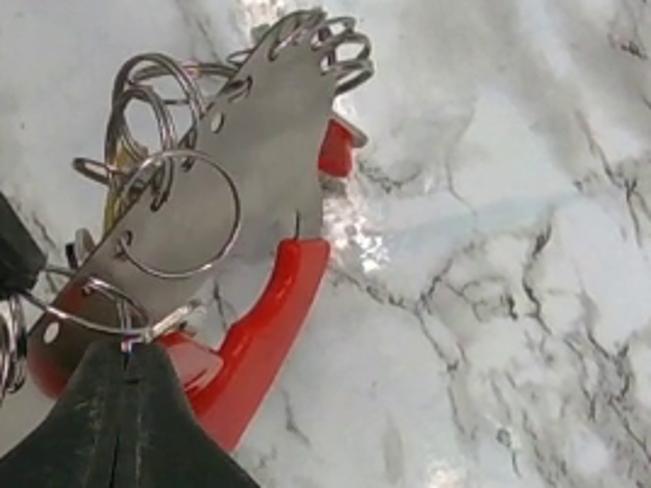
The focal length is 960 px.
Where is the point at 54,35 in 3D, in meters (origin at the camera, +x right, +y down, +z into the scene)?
(-0.085, -0.066, 0.292)

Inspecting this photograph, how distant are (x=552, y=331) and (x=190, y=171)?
15.8 cm

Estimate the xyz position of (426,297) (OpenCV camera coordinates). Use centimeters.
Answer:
(2.8, 1.6, 28.8)

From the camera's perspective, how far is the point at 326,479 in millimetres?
280

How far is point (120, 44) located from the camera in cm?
29.3

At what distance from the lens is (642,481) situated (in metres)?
0.285

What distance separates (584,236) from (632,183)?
2.1cm

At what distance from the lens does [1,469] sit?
3.59 inches

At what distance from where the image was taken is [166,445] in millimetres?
99

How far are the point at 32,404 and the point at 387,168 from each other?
162 millimetres

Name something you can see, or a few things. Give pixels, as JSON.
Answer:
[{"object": "keyring", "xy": [183, 214]}]

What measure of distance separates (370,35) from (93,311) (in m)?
0.172

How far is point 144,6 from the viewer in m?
0.295

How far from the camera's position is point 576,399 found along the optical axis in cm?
28.7

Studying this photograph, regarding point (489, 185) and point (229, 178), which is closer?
point (229, 178)

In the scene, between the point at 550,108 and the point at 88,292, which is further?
the point at 550,108

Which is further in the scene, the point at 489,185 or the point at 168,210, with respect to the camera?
the point at 489,185

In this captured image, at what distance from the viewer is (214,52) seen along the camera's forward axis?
0.294 m
